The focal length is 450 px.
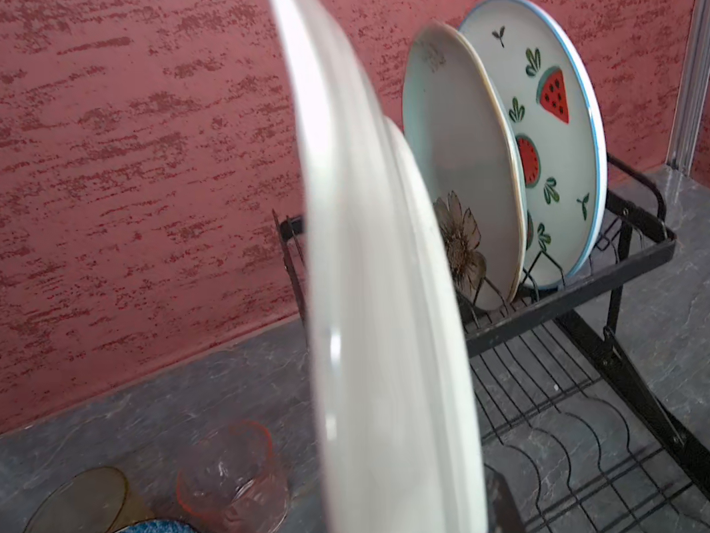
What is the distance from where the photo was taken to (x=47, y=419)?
70.7cm

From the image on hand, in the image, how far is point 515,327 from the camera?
28.0cm

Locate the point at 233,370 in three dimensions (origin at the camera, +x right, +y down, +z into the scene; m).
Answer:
(-0.157, 0.130, 0.670)

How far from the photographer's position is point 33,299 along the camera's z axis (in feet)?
2.083

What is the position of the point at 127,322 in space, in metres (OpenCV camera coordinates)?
(-0.291, 0.067, 0.683)

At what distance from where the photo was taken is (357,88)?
7.9cm

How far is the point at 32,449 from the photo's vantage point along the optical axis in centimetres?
66.4

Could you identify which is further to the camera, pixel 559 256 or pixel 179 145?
pixel 179 145

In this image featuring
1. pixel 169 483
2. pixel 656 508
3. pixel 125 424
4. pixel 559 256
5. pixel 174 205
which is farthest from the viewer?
pixel 125 424

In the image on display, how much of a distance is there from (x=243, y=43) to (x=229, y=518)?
44.6 cm

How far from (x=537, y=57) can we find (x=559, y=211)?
0.331ft

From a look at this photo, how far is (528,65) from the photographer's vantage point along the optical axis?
291 mm

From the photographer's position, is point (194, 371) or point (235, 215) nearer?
point (235, 215)

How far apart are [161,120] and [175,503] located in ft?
1.277

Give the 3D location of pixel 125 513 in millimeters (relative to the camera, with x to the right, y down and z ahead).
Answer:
(-189, 197, 449)

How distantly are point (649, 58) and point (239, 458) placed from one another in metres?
0.797

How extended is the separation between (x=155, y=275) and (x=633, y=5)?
2.543 feet

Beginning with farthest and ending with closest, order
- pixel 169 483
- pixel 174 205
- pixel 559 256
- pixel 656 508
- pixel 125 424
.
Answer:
pixel 125 424, pixel 174 205, pixel 169 483, pixel 656 508, pixel 559 256

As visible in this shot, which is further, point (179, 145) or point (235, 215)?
point (235, 215)

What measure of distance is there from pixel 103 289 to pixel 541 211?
1.828 ft

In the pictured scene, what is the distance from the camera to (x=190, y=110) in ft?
1.805

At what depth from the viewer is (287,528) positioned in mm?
483

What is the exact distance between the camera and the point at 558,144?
0.282 meters
